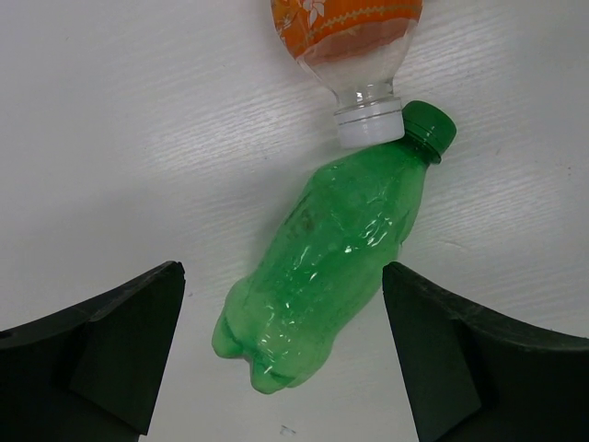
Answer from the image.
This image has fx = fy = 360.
Please give distance of the surface at (x=167, y=115) from the surface at (x=514, y=147). 19cm
What's nearer the camera in this picture, the surface at (x=10, y=108) or the orange bottle seen at (x=345, y=28)? the orange bottle seen at (x=345, y=28)
How far back from the lens is the green bottle seen at (x=323, y=267)? 16cm
i need the depth for the surface at (x=3, y=119) 21cm
is the surface at (x=382, y=375) further away than 10cm from cam
Answer yes or no. yes
Find the distance between the surface at (x=239, y=106) and the camera. 20cm
The surface at (x=514, y=147) vs the surface at (x=192, y=387), which is nearer the lens? the surface at (x=514, y=147)
Is the surface at (x=167, y=115) less than 8cm away from where the picture was taken? Answer yes or no. no
